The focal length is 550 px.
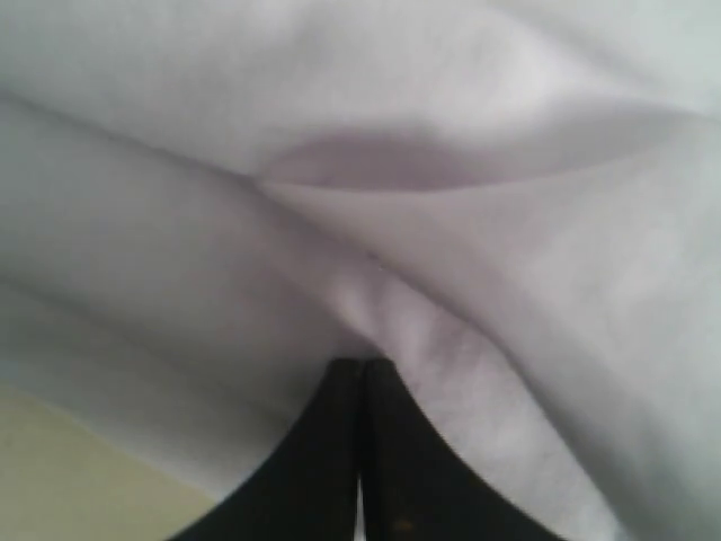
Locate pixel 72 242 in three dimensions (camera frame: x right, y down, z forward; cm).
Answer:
(-5.6, -0.2, 10.9)

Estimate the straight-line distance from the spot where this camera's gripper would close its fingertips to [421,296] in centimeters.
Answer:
2.6

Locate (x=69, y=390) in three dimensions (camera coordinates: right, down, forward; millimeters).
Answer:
(-58, 28, 112)

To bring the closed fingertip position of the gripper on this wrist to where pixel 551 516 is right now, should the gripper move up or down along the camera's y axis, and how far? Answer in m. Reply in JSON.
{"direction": "down", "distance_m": 0.029}

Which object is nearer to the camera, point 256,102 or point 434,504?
point 434,504

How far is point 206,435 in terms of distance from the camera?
11.7 centimetres

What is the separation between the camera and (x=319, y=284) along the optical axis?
0.387 ft

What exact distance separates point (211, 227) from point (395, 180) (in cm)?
4.0

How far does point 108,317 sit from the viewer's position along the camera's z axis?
113 millimetres

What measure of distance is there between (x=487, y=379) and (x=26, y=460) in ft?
0.320

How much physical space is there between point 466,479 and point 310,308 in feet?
0.173

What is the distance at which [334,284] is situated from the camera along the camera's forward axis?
4.67 inches

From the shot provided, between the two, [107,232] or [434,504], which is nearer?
[434,504]

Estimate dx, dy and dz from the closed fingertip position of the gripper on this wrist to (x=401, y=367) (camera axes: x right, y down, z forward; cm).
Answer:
(1.0, -0.6, 0.1)

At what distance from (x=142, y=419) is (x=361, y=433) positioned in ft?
0.153

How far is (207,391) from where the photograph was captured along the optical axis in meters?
0.117

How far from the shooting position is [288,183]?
11.7cm

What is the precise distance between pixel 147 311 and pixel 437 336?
62mm

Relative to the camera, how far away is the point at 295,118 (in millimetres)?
114

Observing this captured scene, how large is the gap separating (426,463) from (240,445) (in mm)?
54

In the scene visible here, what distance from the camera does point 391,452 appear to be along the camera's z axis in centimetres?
8.1

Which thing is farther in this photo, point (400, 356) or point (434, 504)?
point (400, 356)

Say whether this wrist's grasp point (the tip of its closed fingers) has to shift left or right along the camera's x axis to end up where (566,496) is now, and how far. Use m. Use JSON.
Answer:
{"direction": "right", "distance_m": 0.048}

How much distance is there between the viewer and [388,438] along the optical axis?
0.280 feet

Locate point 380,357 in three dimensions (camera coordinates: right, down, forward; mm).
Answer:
(5, 23, 121)
